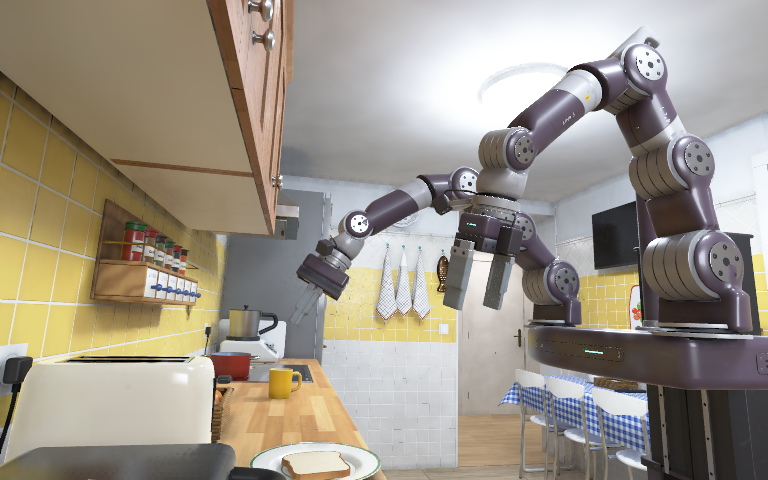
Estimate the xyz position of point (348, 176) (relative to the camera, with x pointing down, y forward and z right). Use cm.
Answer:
(-53.1, 356.7, -29.7)

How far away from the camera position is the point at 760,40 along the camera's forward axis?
1.712 metres

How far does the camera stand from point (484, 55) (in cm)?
187.4

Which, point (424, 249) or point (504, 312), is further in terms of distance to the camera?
point (504, 312)

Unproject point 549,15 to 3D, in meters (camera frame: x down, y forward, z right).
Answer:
(-0.850, 1.616, 0.626)

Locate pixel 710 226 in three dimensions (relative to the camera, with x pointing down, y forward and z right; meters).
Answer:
(-0.020, 0.640, 0.490)

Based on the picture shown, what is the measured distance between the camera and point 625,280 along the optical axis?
3.154 meters

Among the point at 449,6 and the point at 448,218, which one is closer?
the point at 449,6

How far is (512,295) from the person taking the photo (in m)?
5.806

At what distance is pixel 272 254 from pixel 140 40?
2302 millimetres

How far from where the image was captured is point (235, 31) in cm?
51.2

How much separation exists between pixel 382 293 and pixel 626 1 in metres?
2.533

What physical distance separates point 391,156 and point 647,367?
8.482 feet

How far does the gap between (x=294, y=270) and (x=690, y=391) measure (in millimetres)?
2261

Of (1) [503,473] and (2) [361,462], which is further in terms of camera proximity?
(1) [503,473]

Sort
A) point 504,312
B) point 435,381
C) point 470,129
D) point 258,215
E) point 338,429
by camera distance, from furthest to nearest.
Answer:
point 504,312, point 435,381, point 470,129, point 258,215, point 338,429

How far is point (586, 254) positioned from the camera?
141.53 inches

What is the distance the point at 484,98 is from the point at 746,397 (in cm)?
174.3

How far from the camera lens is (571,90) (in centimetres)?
63.2

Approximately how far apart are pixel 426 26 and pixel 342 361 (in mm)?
2568

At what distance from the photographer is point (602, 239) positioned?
3275 mm

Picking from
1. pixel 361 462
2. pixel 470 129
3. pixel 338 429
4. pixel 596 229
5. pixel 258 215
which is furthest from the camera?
pixel 596 229

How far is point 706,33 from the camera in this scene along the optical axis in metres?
1.683
